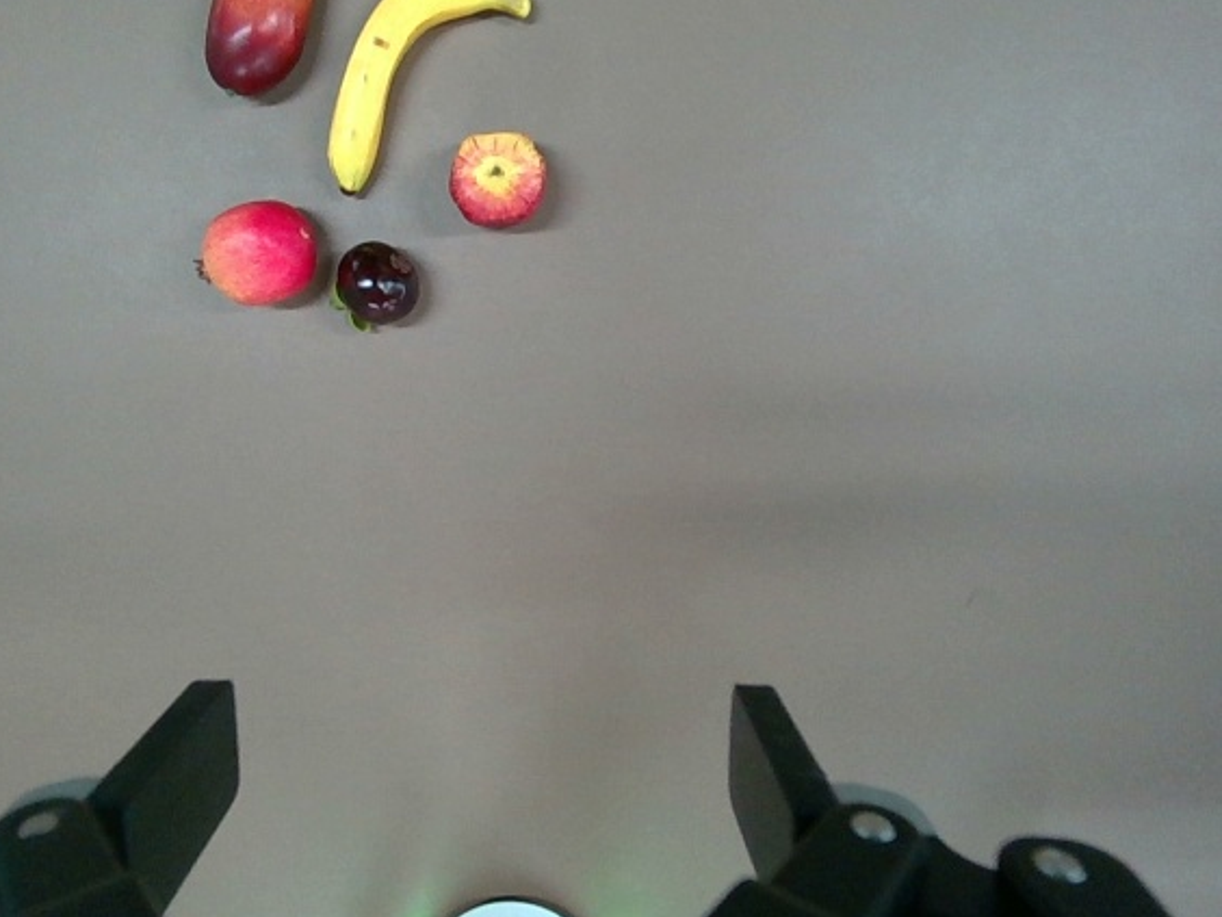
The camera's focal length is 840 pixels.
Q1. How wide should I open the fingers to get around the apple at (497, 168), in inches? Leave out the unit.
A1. 2.5

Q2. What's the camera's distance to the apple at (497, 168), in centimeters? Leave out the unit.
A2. 57.5

